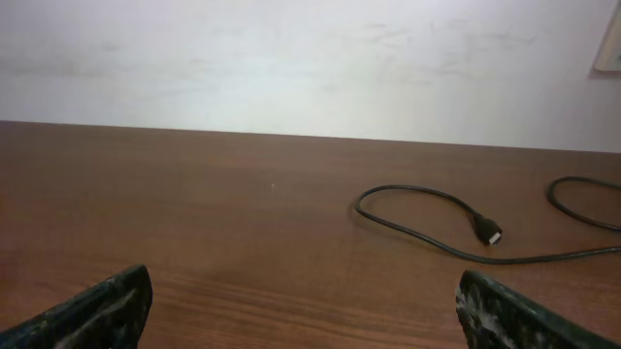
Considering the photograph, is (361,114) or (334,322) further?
(361,114)

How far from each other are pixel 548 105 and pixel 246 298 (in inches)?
22.56

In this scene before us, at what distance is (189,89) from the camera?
0.65 metres

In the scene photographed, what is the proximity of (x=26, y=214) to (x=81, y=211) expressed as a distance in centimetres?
7.4

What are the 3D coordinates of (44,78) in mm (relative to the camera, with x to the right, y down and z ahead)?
(-596, -215, 704)

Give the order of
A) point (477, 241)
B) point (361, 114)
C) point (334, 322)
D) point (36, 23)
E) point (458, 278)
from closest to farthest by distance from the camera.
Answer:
point (334, 322) < point (458, 278) < point (477, 241) < point (361, 114) < point (36, 23)

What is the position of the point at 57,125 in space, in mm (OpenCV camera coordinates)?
(-597, -114, 743)

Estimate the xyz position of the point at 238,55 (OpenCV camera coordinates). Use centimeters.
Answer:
(-13.2, -22.3, 59.5)

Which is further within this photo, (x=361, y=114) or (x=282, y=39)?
(x=361, y=114)

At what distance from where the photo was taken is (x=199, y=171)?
527mm

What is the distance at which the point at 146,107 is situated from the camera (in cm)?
69.0

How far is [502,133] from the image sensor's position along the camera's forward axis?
57.0 cm

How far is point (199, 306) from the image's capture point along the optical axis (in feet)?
0.96

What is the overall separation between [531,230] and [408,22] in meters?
0.36

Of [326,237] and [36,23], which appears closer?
[326,237]

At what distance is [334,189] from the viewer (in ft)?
1.53

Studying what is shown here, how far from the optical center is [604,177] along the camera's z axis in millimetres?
476

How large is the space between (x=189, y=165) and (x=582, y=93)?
2.199 ft

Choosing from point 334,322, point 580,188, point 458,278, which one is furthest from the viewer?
point 580,188

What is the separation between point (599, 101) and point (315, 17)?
490 mm

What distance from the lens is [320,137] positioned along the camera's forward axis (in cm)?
63.7

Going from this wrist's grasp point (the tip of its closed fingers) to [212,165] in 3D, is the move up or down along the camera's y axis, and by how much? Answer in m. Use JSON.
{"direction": "up", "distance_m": 0.048}

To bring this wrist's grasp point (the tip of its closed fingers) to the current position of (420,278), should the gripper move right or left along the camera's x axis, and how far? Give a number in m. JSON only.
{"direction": "right", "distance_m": 0.114}

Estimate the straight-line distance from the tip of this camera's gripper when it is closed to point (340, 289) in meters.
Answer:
0.23

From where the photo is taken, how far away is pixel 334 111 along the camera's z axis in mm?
610

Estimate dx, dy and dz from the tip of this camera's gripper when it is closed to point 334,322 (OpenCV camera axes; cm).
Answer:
(2.3, 9.6, 18.1)

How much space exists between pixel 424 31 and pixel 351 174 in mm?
266
